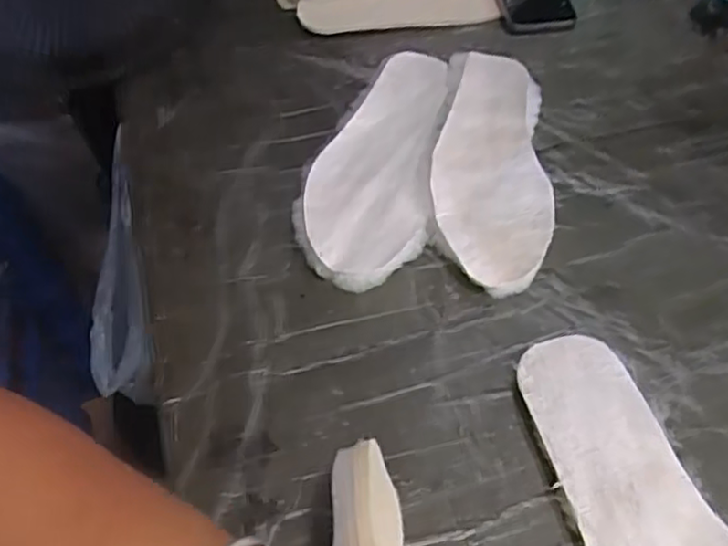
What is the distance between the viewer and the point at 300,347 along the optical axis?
1.526ft

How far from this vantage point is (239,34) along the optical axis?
0.73 m

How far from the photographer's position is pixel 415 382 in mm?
448

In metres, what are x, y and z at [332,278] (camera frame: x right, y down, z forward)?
(-0.023, 0.004, 0.500)

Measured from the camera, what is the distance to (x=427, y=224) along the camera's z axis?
52.0cm

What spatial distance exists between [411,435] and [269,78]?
16.31 inches

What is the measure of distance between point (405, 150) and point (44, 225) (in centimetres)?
67.1

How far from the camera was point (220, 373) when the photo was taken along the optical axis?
0.45 m

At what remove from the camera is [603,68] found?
64.9 centimetres

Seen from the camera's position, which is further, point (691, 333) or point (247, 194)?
point (247, 194)

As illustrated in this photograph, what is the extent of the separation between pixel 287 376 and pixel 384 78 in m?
0.32

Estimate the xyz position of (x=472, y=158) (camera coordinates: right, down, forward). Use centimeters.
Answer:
(9.2, -9.7, 57.7)

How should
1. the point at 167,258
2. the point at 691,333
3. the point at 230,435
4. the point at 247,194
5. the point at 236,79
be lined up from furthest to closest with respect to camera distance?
the point at 236,79
the point at 247,194
the point at 167,258
the point at 691,333
the point at 230,435

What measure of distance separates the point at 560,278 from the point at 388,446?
186mm

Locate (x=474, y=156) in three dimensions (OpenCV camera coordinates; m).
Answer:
(0.094, -0.099, 0.580)

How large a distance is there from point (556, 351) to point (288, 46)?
43.5 cm

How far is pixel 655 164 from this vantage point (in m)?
0.58

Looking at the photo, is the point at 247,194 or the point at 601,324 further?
the point at 247,194

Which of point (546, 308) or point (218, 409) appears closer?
point (218, 409)

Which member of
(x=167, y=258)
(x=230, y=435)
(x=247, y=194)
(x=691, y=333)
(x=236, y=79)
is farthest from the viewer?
(x=236, y=79)

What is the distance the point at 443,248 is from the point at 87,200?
660mm

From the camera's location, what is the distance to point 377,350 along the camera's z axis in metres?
0.46

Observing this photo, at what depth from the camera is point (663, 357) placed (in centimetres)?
45.7
